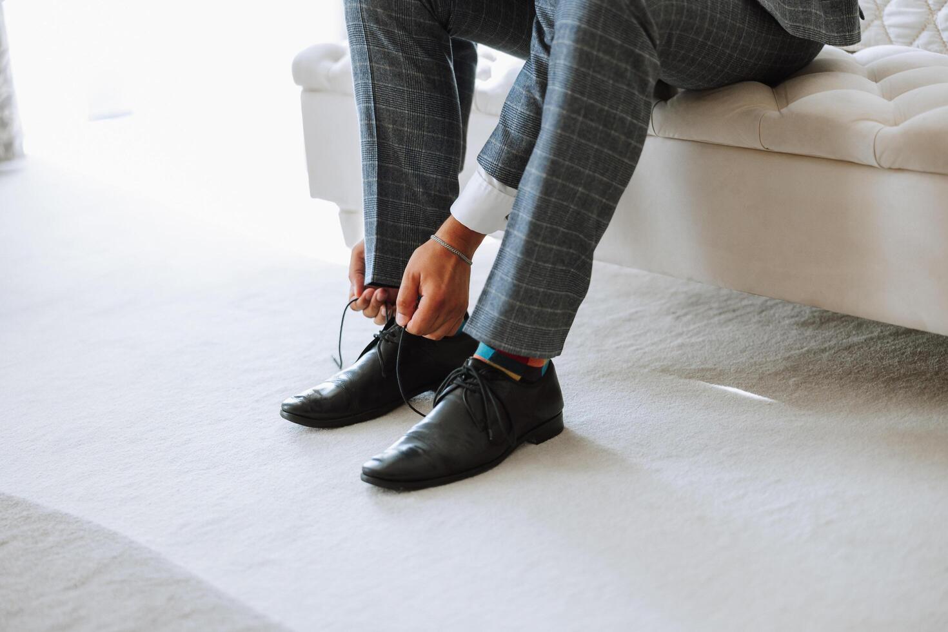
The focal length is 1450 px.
- Looking at the picture, what's the actual width of the black leather shoe at (378, 379)? Answer in m. Just the number.
= 0.09
- What's the minimum gripper opening that fits around the white shirt cuff? Answer in m. Just the number.
= 0.07
- Report the longest visible dimension of the black leather shoe at (378, 379). Answer in m. Just the number.
= 0.28
- What's the depth to the black leather shoe at (378, 379)? Answer in m. Just the number.
= 2.03
- What length does the shoe sole at (527, 437) have? Answer in m. Just the number.
= 0.26
